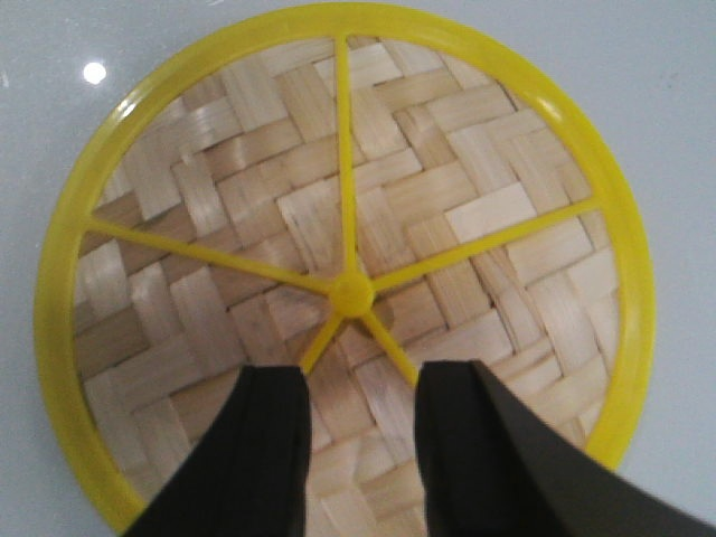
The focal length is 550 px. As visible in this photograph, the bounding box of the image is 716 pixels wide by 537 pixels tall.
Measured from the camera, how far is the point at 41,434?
0.20 metres

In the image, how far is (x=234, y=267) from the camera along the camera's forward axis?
179 mm

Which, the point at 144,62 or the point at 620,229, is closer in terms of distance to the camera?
the point at 620,229

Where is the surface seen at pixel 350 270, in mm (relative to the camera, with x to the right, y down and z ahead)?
(-1, 5, 174)

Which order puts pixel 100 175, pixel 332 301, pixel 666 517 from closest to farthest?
pixel 666 517 → pixel 332 301 → pixel 100 175

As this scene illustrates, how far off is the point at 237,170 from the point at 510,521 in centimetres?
14.4

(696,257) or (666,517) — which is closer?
(666,517)

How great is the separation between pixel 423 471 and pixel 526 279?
0.335 feet

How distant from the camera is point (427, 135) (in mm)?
193

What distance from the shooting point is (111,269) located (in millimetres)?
188

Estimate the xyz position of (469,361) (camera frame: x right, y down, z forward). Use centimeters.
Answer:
(2.3, 2.2, 11.2)

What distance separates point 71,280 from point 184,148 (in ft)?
0.20

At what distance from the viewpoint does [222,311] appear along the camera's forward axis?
0.18 meters

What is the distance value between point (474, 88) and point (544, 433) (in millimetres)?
148

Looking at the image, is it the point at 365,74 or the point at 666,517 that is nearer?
the point at 666,517

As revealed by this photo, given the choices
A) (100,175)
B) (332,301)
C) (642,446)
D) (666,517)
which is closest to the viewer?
(666,517)

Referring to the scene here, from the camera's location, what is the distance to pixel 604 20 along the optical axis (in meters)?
0.23

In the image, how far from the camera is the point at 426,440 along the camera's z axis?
97 mm

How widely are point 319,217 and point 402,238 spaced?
0.03 m

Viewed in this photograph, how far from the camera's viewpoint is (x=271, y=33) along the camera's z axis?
20.4 cm

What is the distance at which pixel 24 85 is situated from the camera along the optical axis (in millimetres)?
219

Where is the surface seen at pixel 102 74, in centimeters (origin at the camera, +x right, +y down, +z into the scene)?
(-10.0, -7.2, 22.1)

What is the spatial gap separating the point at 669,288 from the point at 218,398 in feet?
0.59
